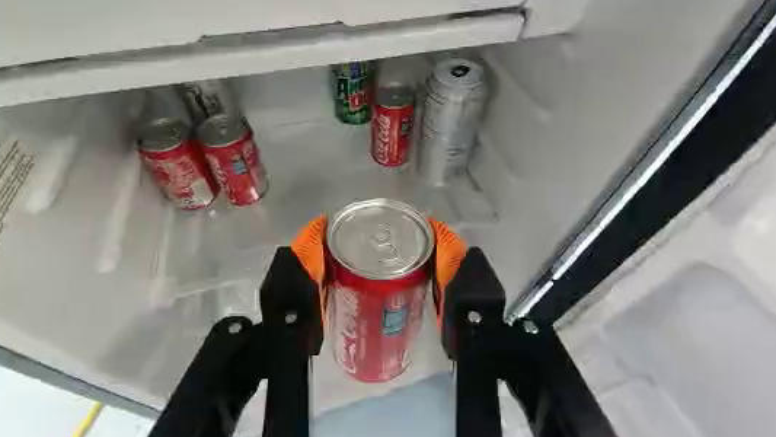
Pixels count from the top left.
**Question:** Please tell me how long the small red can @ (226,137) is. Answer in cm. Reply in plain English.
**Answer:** In the real world, the longest dimension of the small red can @ (226,137) is about 11.0 cm.

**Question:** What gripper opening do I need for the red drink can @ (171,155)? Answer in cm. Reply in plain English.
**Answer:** The physical width of the red drink can @ (171,155) comes out to 5.5 cm.

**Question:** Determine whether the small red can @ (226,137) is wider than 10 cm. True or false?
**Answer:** false

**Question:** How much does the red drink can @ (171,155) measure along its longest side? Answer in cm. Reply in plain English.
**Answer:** At full length, the red drink can @ (171,155) measures close to 11.1 cm.

